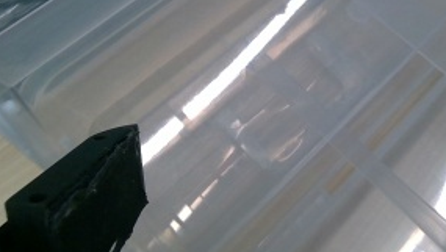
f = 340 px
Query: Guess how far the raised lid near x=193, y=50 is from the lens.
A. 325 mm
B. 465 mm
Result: A.
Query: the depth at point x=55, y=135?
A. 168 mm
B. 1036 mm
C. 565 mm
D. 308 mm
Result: D.
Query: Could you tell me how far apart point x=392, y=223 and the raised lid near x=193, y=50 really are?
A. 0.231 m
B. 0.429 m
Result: A.
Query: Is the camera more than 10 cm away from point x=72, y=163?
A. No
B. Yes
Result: A.
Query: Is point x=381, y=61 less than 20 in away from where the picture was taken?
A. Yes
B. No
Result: A.
